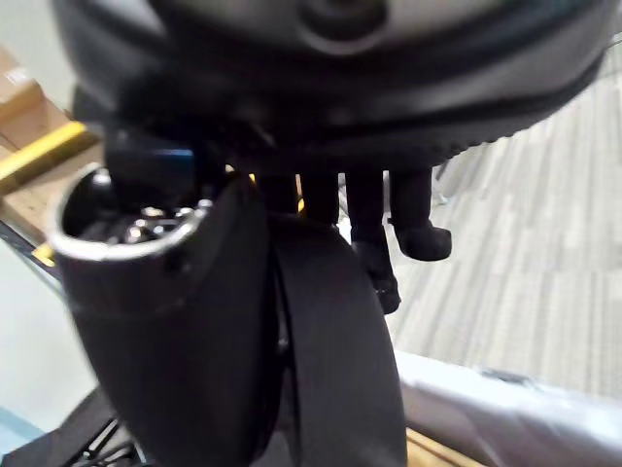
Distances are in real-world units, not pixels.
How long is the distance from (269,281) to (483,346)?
870 mm

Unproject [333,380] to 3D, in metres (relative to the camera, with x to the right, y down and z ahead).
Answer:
(0.003, 0.031, 0.066)

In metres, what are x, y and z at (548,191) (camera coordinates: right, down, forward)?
(0.777, -0.170, 0.989)

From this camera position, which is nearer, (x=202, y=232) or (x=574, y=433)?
(x=202, y=232)

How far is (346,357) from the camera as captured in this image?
0.225 ft

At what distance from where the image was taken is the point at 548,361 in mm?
654

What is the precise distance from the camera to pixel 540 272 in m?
0.809

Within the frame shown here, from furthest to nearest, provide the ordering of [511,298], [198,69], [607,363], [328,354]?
[511,298] > [607,363] > [328,354] > [198,69]

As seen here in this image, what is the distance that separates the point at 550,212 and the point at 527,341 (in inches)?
18.05

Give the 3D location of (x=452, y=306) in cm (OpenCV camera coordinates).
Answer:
(41.5, 20.4, 91.2)

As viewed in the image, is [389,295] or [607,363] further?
[607,363]

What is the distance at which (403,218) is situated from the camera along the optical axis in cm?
12.5

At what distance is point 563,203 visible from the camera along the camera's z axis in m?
0.918

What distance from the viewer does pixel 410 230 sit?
4.96 inches

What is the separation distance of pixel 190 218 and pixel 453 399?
0.198m

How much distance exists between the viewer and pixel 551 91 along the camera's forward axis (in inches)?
2.20

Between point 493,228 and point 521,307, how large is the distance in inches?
13.65

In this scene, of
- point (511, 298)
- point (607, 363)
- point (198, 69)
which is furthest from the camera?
point (511, 298)

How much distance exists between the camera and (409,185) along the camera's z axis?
11.9cm

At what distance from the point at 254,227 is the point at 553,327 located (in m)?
0.878

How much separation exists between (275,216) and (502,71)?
0.061 metres

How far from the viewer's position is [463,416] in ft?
0.582

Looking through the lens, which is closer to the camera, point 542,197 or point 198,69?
point 198,69
